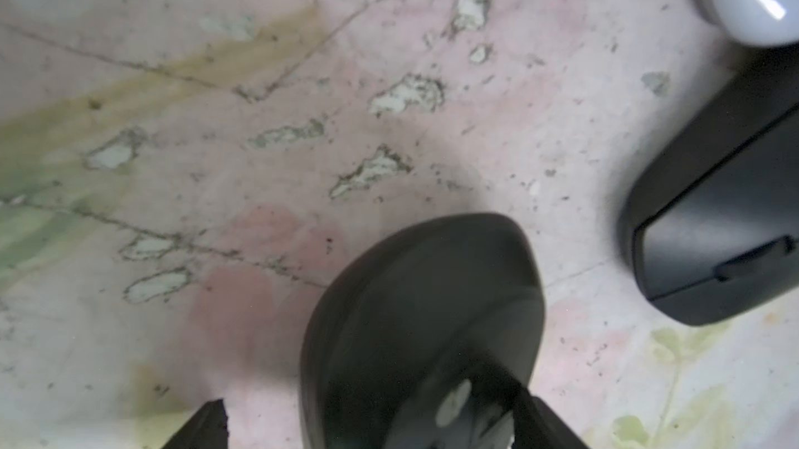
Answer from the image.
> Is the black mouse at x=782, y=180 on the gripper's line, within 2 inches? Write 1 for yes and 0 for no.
0
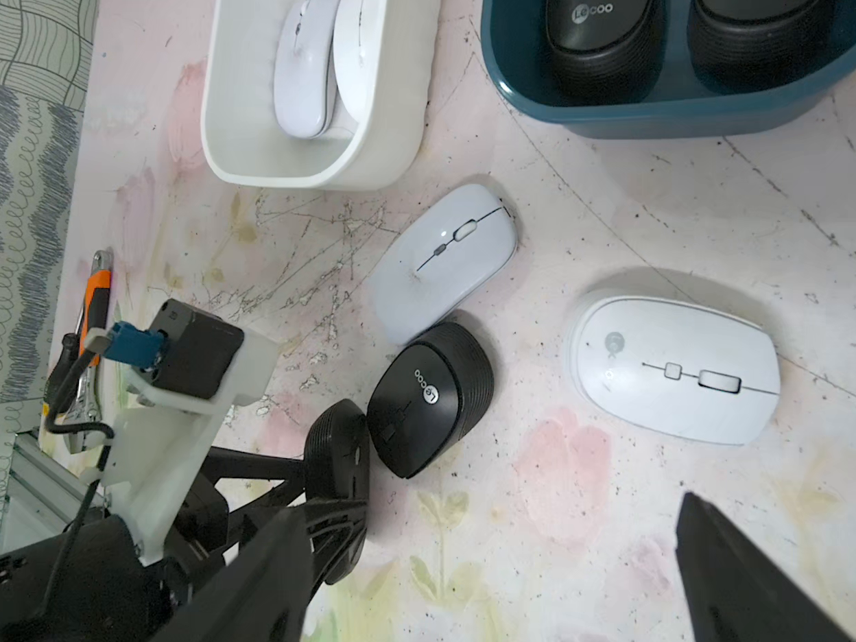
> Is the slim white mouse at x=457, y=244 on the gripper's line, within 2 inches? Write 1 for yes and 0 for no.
1
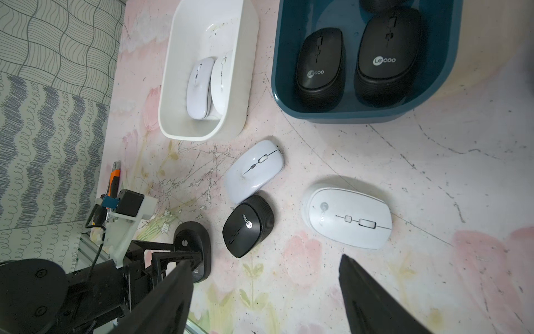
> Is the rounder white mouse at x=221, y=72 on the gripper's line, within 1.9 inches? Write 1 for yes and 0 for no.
0
